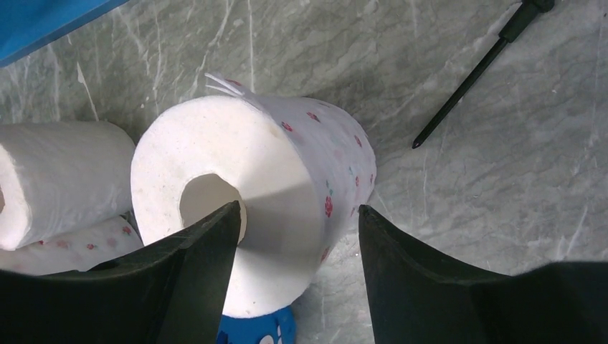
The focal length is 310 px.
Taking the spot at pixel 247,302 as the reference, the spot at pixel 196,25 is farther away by 11.6cm.
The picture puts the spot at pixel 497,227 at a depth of 20.6cm.
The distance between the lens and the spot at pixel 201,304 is 9.6cm.
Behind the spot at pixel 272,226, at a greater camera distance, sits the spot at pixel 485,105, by 6.0cm.
